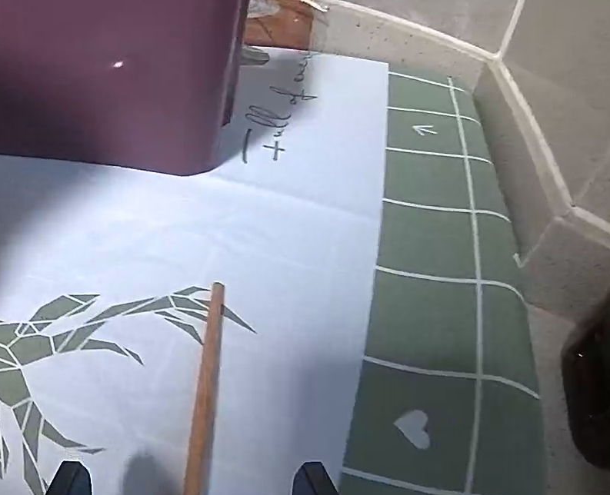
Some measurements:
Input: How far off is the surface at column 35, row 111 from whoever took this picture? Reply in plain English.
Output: 204 mm, roughly.
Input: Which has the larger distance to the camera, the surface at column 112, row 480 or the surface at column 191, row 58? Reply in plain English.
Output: The surface at column 191, row 58 is farther.
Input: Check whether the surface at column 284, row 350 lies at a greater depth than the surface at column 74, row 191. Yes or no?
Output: no
